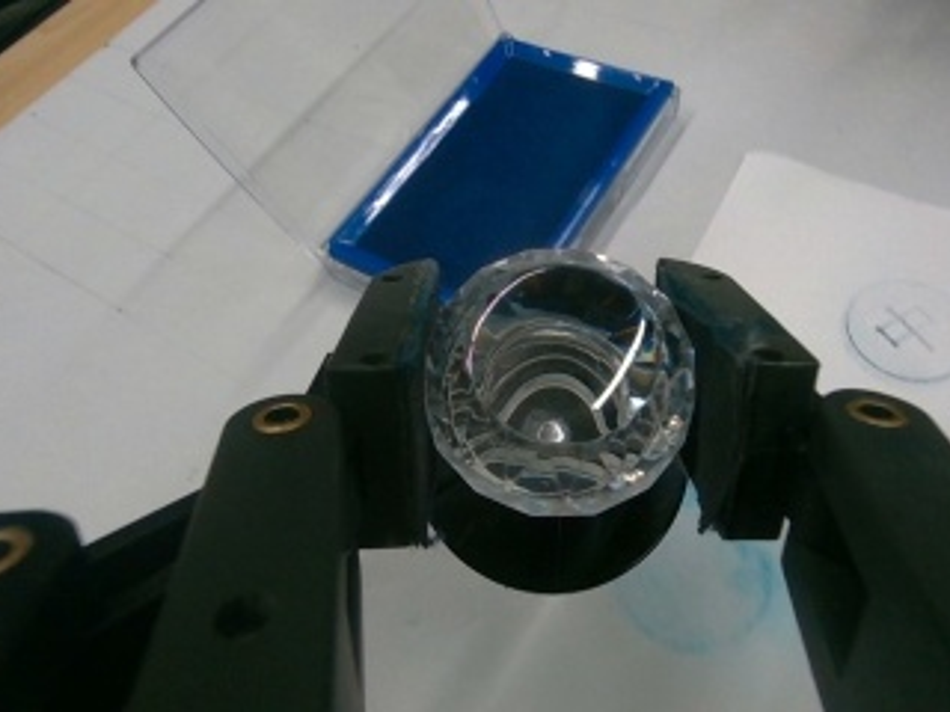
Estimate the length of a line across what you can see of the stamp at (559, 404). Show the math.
Actual size ≈ 5.3 cm
Endpoints: (559, 250), (559, 591)
Size in the image = 591 − 250 = 341 px
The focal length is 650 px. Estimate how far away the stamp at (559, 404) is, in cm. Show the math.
Distance from the camera = focal length × actual size / size in the image = 650 × 5.3 / 341 = 10.1 cm
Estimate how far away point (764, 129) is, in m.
0.27
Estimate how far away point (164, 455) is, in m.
0.23
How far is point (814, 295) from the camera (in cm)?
22.5
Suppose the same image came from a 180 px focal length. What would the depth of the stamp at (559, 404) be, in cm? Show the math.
Distance from the camera = focal length × actual size / size in the image = 180 × 5.3 / 341 = 2.8 cm
